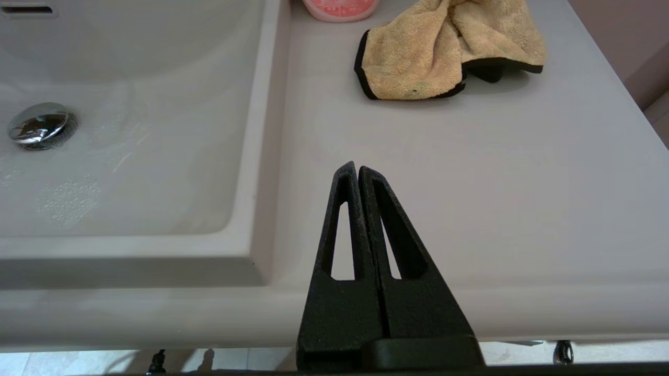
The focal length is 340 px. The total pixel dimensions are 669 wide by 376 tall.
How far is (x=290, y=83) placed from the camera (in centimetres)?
35.2

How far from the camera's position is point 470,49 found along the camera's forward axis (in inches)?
12.63

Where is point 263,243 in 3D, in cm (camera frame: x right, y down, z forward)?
(-5.0, 3.7, 22.9)

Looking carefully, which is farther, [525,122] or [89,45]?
[89,45]

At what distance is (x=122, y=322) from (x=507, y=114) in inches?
14.20

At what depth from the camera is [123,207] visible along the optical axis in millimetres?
319

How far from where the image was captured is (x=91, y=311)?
22.5 centimetres

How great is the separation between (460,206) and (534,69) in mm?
168

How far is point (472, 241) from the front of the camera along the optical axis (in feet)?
0.83

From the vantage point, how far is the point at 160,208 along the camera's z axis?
311 millimetres

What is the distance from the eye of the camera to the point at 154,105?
401 millimetres

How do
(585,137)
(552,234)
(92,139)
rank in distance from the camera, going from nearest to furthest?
(552,234) → (585,137) → (92,139)

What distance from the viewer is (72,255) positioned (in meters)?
0.20

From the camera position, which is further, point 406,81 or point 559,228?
point 406,81

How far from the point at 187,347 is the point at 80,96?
38.3cm

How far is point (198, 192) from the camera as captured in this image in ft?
1.02

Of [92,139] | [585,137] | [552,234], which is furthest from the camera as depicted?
[92,139]

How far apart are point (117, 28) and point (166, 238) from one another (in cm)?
33.3

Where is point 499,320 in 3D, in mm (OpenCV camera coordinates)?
(109, 88, 224)

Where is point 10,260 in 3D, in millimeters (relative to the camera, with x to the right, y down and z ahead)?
(-195, 43, 198)

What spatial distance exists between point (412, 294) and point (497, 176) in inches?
9.47

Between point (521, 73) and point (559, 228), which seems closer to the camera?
point (559, 228)

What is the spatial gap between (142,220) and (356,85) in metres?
0.24
